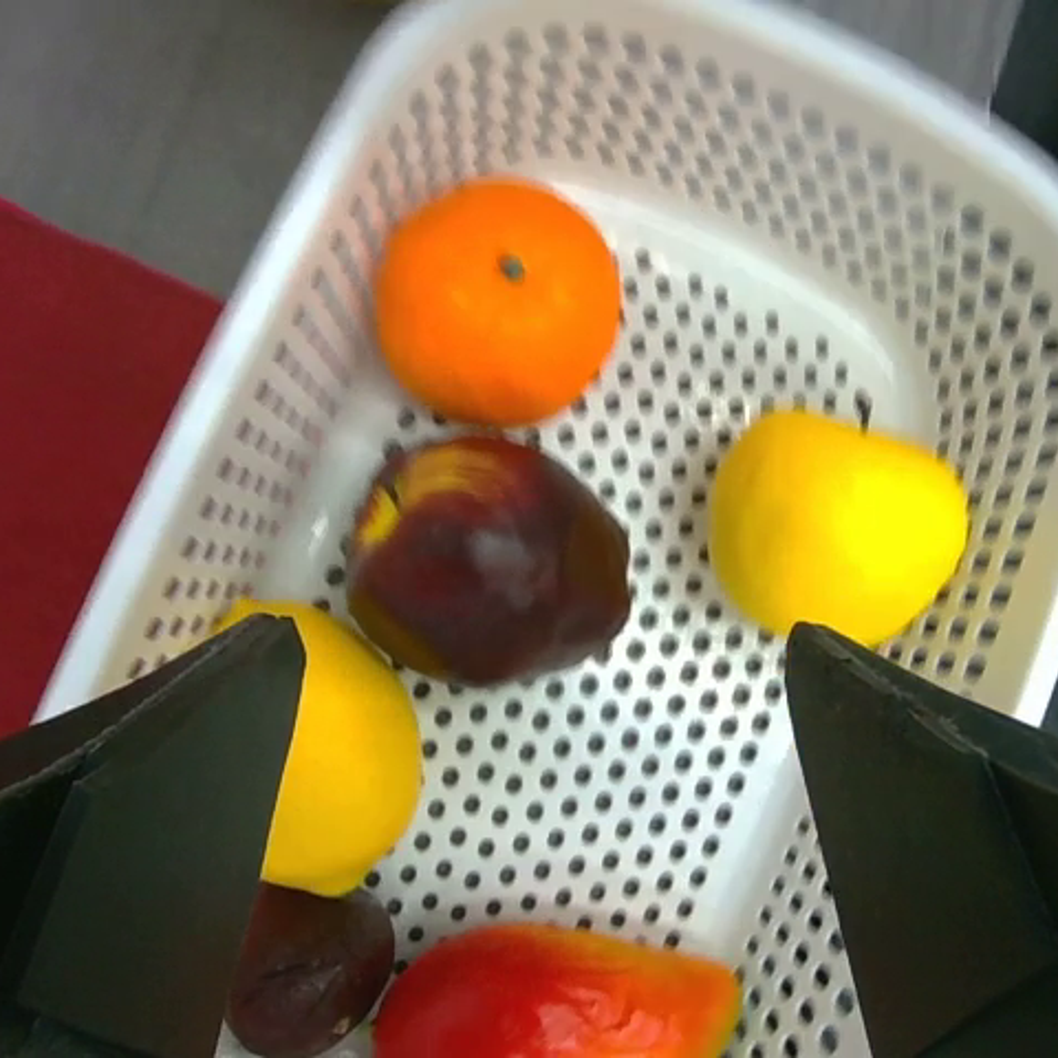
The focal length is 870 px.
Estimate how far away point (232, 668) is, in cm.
11.7
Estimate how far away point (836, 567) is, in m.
0.251
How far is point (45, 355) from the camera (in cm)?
25.8
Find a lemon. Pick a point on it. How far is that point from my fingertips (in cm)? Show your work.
Where the fingertips would meet: at (540, 640), depth ≈ 14.9 cm
Lemon: at (349, 792), depth ≈ 23.6 cm
Ahead = object depth − fingertip depth = 23.6 − 14.9 = 8.7 cm
Right of the fingertips ≈ -5.4 cm
Down from the fingertips ≈ 5.2 cm
Distance = √(ahead² + right² + down²) = √(8.7² + (-5.4)² + 5.2²) = 11.5 cm
